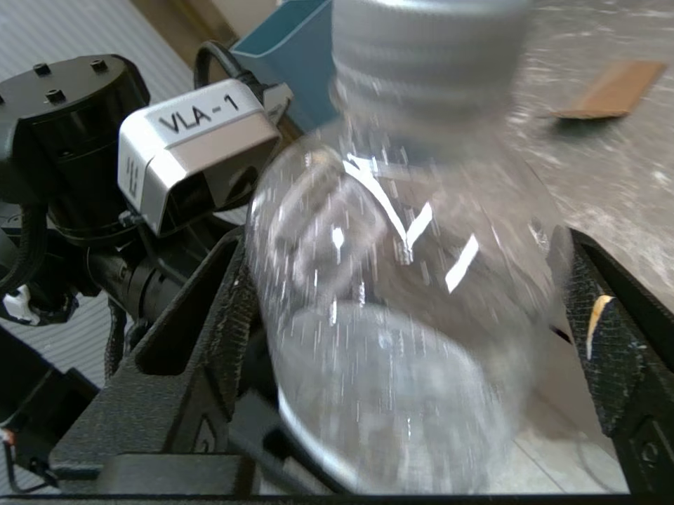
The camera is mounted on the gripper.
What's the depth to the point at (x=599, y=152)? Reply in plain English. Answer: Looks like 37.2 cm.
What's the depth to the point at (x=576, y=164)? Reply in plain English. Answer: Looks like 37.9 cm.
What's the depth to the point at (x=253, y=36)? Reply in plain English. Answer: Looks like 55.0 cm.
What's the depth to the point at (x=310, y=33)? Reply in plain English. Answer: Looks like 46.0 cm.
